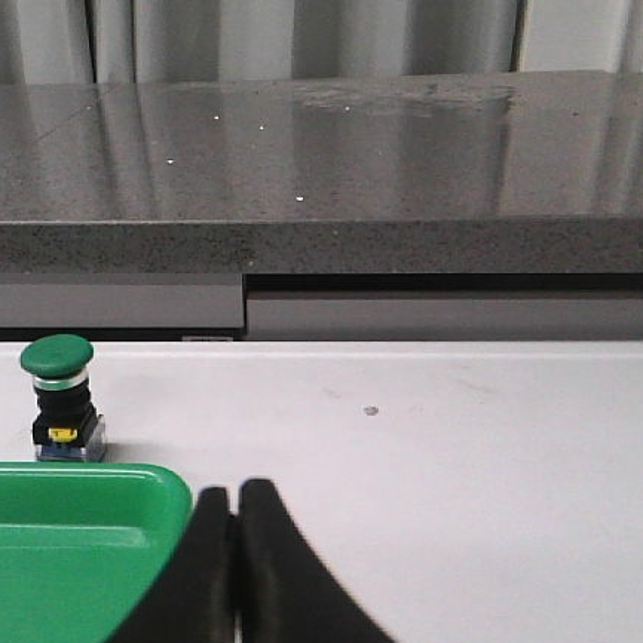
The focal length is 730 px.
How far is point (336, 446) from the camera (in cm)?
43.1
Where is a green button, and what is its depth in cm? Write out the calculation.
Position in the image: (61, 355)
Edges: (21, 356), (91, 356)
Size in pixels = 91 - 21 = 70 px
Physical size ~ 3.6 cm
Distance from the camera = focal length * physical size / size in pixels = 730 * 3.6 / 70 = 37.5 cm
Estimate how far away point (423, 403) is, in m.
0.467
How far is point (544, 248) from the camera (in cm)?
48.5
